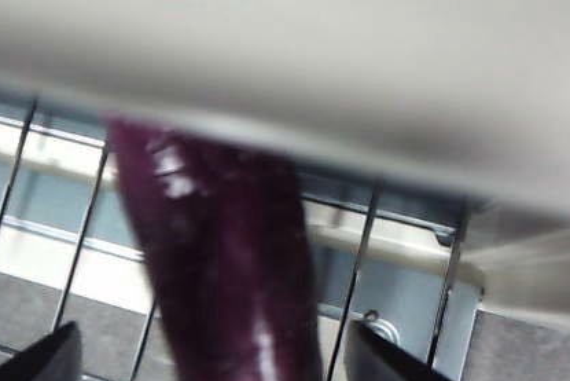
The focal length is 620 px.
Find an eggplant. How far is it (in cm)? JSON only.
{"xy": [214, 209], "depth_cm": 11.7}
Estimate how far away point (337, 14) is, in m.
0.078
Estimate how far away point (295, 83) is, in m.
0.089
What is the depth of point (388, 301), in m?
0.183
